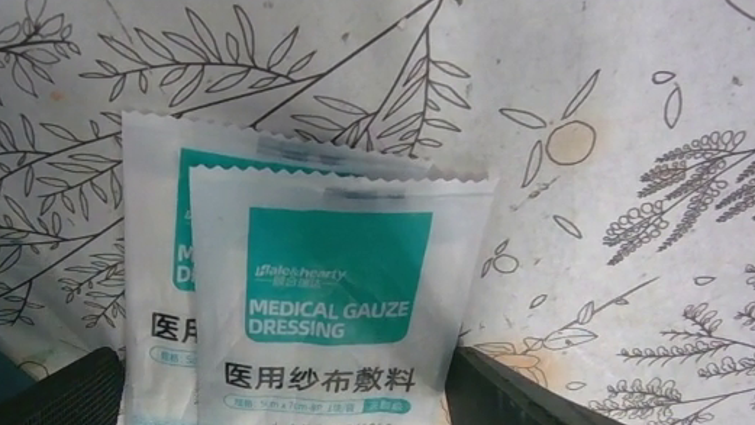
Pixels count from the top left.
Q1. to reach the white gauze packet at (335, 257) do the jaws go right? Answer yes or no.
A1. Yes.

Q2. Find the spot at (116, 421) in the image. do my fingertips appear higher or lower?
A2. Higher.

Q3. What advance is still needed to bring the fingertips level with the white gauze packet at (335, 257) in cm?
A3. 0.5 cm.

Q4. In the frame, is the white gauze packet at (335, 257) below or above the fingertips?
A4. Above.

